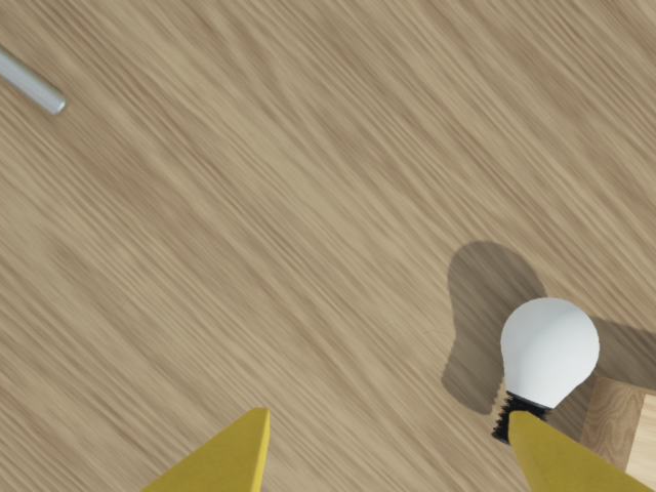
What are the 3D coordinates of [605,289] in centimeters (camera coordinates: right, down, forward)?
(10.4, 1.6, 29.6)

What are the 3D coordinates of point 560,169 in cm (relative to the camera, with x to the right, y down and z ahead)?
(8.6, -2.8, 29.2)

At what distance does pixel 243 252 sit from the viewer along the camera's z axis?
27.4 centimetres

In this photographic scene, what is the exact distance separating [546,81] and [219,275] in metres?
0.139

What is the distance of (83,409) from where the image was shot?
0.266 m

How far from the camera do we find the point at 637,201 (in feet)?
0.975

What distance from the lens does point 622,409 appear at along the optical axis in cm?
27.4

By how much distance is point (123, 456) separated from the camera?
269mm

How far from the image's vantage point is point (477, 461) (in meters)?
0.289

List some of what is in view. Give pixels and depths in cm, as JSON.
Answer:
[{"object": "bulb", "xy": [544, 357], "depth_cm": 26.0}]

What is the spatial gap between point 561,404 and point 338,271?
98mm

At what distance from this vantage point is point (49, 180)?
0.263 meters

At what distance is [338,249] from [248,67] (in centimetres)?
7.1

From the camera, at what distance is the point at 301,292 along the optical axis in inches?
10.92

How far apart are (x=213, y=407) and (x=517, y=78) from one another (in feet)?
0.531
